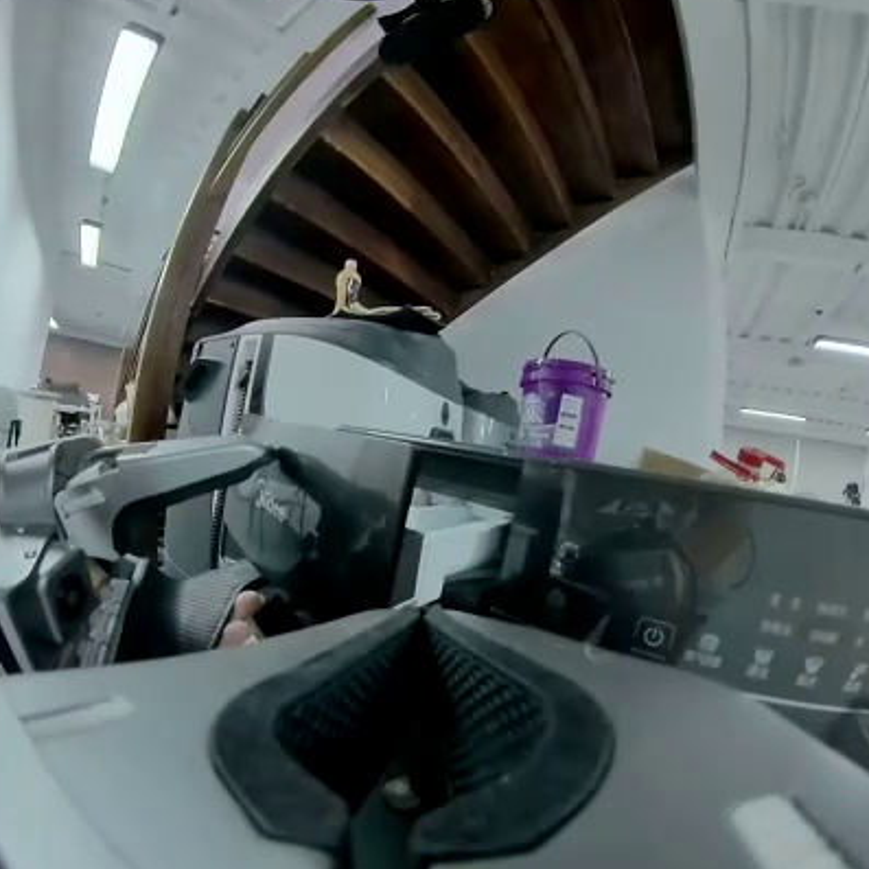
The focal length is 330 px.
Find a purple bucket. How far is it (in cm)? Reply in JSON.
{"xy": [563, 403], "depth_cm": 50.5}
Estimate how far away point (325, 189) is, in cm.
107.0
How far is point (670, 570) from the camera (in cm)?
12.8
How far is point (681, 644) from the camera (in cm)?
11.8
